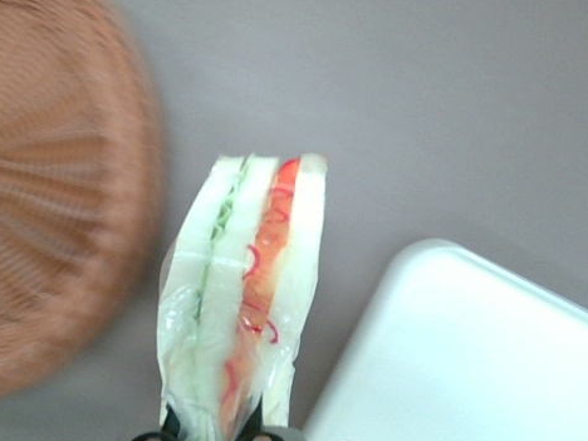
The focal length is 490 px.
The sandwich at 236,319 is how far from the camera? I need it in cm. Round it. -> ~14 centimetres.
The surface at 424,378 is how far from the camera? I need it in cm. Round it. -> ~34 centimetres.
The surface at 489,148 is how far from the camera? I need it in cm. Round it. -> ~34 centimetres.
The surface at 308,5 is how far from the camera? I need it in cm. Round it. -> ~32 centimetres.
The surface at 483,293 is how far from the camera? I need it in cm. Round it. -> ~34 centimetres.
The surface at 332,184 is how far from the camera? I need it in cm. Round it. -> ~33 centimetres.
